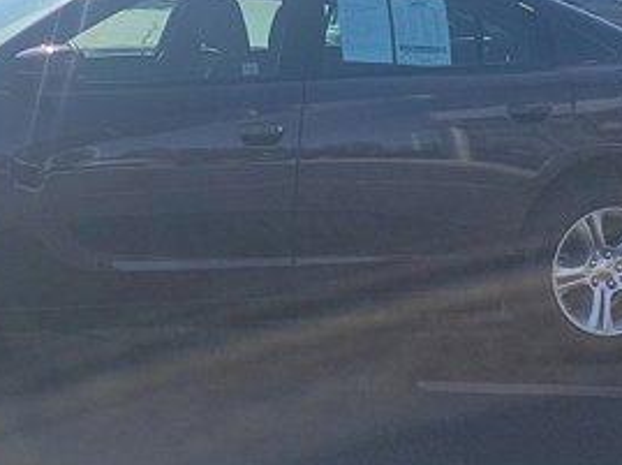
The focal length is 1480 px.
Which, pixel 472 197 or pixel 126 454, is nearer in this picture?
pixel 126 454

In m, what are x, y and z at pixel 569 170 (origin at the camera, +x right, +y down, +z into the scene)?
(1.07, -0.26, 6.29)

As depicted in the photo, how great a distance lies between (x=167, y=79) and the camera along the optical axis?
5.65m

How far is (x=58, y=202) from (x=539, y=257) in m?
2.07

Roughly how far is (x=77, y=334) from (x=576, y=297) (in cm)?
213

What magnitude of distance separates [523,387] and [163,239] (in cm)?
162

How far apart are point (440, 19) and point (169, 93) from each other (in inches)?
49.6

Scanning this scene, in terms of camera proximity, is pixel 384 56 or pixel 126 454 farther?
pixel 384 56

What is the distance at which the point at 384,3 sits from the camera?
6090 millimetres

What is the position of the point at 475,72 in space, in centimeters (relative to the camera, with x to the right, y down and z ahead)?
(66, -65, 614)

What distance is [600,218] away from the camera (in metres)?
6.35

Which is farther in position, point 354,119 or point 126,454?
point 354,119

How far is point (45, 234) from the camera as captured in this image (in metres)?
5.36

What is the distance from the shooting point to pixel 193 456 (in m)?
4.98

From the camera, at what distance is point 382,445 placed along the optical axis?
526 centimetres

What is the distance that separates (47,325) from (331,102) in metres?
1.40

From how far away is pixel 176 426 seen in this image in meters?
5.27

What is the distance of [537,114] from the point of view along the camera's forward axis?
6.17 meters

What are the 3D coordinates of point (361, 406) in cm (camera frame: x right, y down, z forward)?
(19, 66, 569)

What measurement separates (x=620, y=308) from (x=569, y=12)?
1.27 meters

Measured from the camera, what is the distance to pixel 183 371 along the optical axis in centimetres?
595
